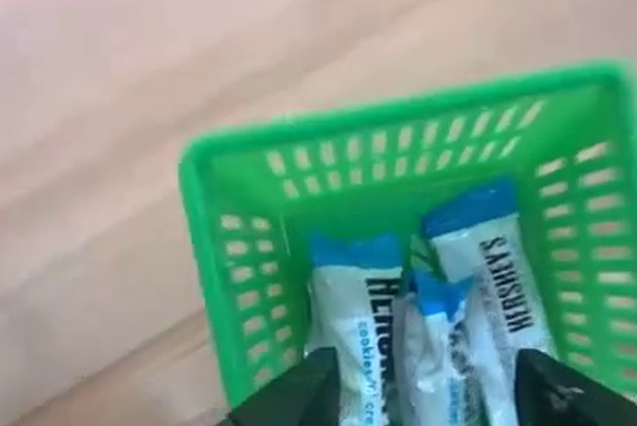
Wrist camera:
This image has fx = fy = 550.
Prompt: To hold on to the part of the green basket at <615, 278> with a single half-width crop, which side should I cut away, right or left?
Response: Left.

Prompt: Gust hitting the green basket at <615, 278> on its outward-facing side: would it move right or left in the photo?
Response: Left.

